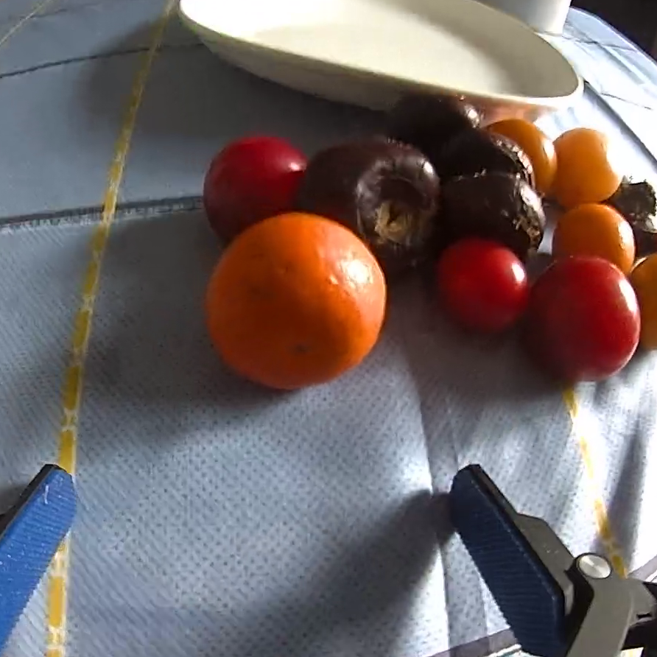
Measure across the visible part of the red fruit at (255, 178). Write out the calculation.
True size ≈ 3.6 cm
Edges: (203, 204), (304, 156)
Size in the image = sqrt((304 - 203)^2 + (204 - 156)^2) = 112 px
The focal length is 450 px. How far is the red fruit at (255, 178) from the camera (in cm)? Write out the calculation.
Distance from the camera = focal length * true size / size in the image = 450 * 3.6 / 112 = 14.5 cm
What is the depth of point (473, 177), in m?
0.126
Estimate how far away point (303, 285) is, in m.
0.100
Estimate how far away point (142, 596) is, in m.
0.097
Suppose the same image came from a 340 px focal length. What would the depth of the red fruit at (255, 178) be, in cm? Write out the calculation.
Distance from the camera = focal length * true size / size in the image = 340 * 3.6 / 112 = 10.9 cm
